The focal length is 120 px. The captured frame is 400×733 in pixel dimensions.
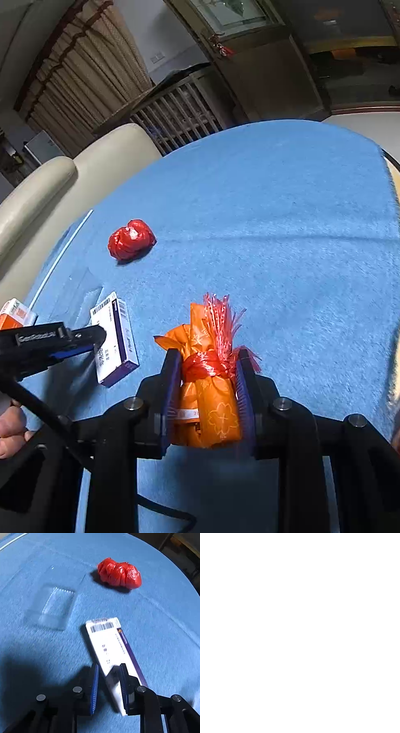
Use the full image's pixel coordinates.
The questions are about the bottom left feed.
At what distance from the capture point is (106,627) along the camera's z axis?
0.140 meters

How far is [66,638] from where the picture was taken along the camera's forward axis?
0.462 ft

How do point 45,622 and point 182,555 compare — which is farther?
point 182,555

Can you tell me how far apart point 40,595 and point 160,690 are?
0.225 m

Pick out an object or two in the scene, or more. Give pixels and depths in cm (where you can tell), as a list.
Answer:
- flat clear plastic blister tray (55, 606)
- crumpled red plastic bag (119, 574): 16.2 cm

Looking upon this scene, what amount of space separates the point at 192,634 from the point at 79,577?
0.268 m

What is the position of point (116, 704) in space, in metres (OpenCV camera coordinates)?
(0.017, 0.078, 0.110)

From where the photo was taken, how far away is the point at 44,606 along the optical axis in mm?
152

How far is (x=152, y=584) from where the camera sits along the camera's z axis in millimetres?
238

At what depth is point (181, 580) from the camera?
0.323m

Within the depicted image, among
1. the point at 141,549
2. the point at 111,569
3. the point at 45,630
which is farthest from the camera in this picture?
the point at 141,549

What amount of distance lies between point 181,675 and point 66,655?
18.3cm

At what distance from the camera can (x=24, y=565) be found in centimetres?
17.7

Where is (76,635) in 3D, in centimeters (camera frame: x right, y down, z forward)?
(-2.9, 0.3, 14.6)

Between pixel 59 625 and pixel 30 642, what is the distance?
0.143ft

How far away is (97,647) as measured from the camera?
12.4 centimetres

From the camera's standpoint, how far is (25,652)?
0.396ft

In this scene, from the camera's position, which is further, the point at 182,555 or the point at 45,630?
the point at 182,555
